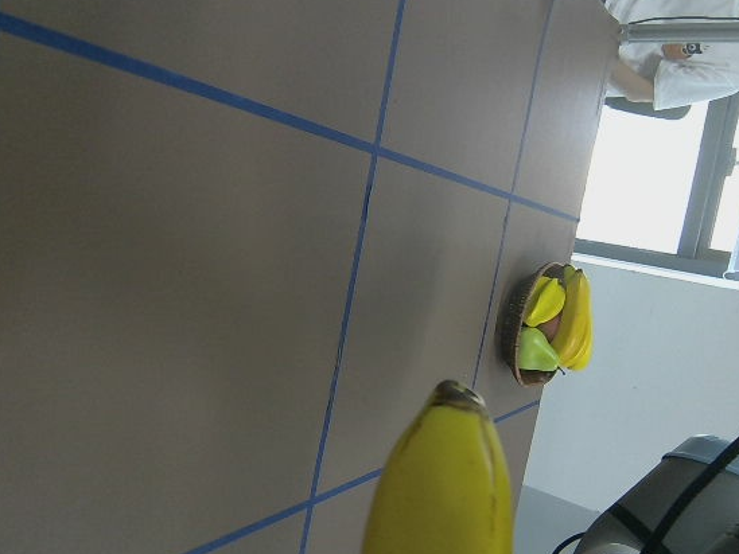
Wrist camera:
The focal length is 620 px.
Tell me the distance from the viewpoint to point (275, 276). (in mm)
573 millimetres
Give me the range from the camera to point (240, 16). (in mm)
481 millimetres
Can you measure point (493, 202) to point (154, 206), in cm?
60.3 centimetres
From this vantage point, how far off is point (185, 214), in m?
0.473 metres
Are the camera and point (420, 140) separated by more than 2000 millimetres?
no
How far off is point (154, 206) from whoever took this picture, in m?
0.449 metres
